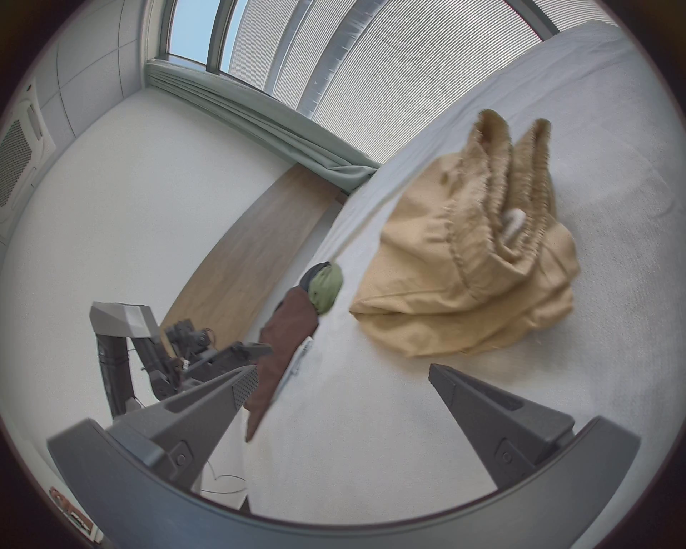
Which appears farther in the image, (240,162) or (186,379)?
(240,162)

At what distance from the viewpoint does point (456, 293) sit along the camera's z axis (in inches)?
4.66

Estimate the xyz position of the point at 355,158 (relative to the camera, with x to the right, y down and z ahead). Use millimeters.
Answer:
(86, -736, 1055)

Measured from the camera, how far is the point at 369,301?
198 millimetres

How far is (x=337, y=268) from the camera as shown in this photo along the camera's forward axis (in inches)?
19.20

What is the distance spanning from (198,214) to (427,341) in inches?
48.16

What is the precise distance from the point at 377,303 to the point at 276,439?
1.014 feet

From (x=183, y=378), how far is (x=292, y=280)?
851 mm

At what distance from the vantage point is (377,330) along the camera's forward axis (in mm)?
193

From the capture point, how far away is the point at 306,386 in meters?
0.289

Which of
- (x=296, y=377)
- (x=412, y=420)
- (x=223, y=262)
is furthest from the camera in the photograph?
(x=223, y=262)

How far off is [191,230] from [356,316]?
107.9 centimetres

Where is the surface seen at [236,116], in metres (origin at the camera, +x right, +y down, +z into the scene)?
(-0.752, -1.131, 0.953)

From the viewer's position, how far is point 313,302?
455mm

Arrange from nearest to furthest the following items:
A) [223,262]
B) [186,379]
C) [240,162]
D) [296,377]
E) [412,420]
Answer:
1. [412,420]
2. [186,379]
3. [296,377]
4. [223,262]
5. [240,162]

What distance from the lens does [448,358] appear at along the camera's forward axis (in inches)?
4.97

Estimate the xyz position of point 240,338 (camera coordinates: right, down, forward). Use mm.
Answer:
(-490, 303, 801)

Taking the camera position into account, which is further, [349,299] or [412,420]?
[349,299]

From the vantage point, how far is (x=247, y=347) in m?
0.261

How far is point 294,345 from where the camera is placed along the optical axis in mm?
397

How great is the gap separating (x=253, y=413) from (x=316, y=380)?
27.3cm

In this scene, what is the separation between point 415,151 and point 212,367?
2.691 ft

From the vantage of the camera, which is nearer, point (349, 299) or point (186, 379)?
point (186, 379)
